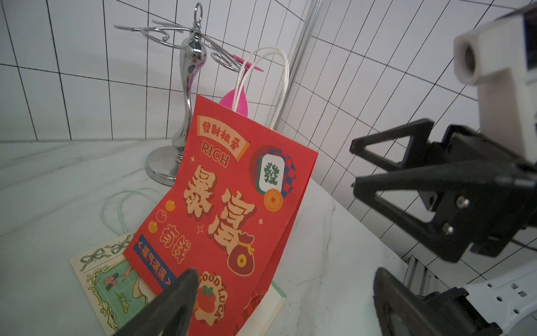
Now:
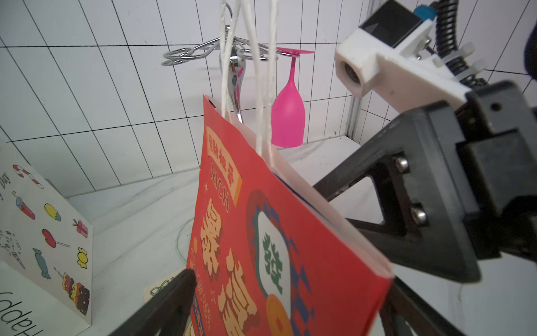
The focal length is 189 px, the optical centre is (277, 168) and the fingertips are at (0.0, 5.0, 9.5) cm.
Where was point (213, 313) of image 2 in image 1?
[198, 241]
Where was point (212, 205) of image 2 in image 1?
[201, 169]
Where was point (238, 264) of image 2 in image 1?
[237, 193]
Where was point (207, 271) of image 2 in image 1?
[193, 216]
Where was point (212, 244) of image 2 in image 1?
[201, 196]
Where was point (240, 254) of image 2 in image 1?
[239, 186]
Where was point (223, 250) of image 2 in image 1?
[218, 193]
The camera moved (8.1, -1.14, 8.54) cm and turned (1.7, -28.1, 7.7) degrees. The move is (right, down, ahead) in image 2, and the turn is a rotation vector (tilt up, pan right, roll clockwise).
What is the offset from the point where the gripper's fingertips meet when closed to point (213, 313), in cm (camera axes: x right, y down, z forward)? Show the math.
Match in image 1: (198, 241)
Lens distortion: small
With the camera's turn undone = (198, 241) rotated by (-1.7, 28.1, -7.7) degrees = (304, 246)
Parallax in x = 304 − 213 = 91 px
Pixels from centre = 304 − 277 = 27 px
Depth = (focal length × move right − pixels from centre × move ahead) ÷ parallax = (189 × 8.1 − 27 × 8.54) ÷ 91 = (1530.9 − 230.58) ÷ 91 = 1300.32 ÷ 91 = 14.3 cm
Right of the camera ≈ -4.9 cm
Down from the camera ≈ 10.3 cm
Offset = (right, down, depth) − fingertips = (-4.9, 10.3, 14.3) − (0.0, 5.0, 9.5) = (-4.9, 5.3, 4.8) cm
Between the fingers? no
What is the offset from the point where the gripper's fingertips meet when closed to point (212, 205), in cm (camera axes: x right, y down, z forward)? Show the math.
Match in image 1: (201, 169)
Lens distortion: small
With the camera's turn undone = (201, 169) rotated by (-1.7, 28.1, -7.7) degrees = (298, 178)
Parallax in x = 298 − 212 = 86 px
Pixels from centre = 298 − 277 = 21 px
Depth = (focal length × move right − pixels from centre × move ahead) ÷ parallax = (189 × 8.1 − 21 × 8.54) ÷ 86 = (1530.9 − 179.34) ÷ 86 = 1351.56 ÷ 86 = 15.7 cm
Right of the camera ≈ -5.5 cm
Down from the camera ≈ 2.8 cm
Offset = (right, down, depth) − fingertips = (-5.5, 2.8, 15.7) − (0.0, 5.0, 9.5) = (-5.5, -2.2, 6.2) cm
Between the fingers? no
